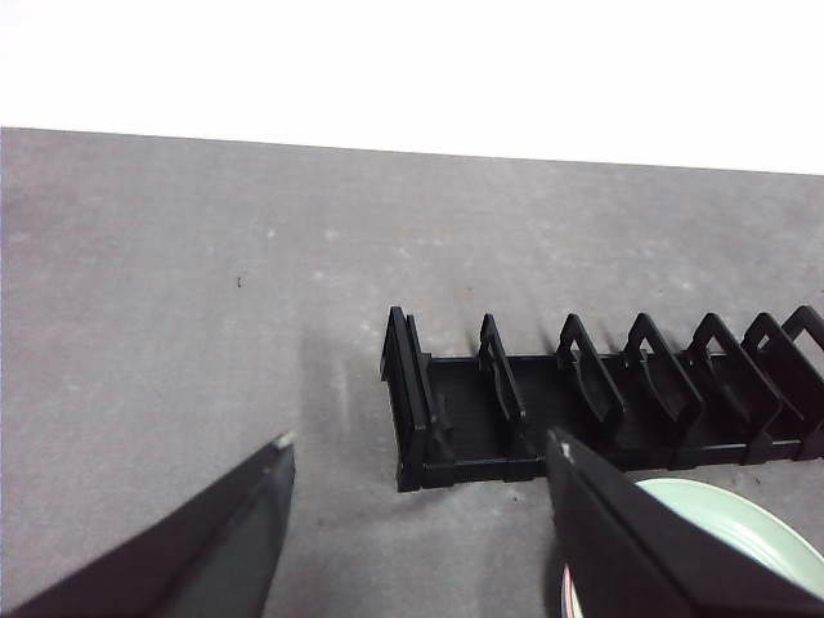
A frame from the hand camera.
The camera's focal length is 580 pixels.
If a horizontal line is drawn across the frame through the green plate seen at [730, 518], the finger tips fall above it.
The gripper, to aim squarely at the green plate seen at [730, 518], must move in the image down.
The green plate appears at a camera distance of 438 mm.
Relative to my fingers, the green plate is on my right.
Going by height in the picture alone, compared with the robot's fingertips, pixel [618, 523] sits lower.
